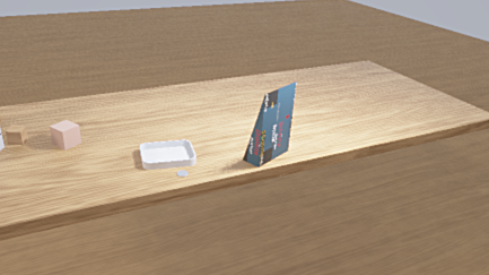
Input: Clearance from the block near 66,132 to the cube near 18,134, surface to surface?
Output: 2.4 in
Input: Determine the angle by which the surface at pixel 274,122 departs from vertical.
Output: 0°
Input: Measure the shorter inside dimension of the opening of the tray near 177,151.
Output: 3.3 in
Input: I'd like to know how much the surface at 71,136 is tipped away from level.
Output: 89°
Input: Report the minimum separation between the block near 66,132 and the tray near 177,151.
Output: 5.4 in
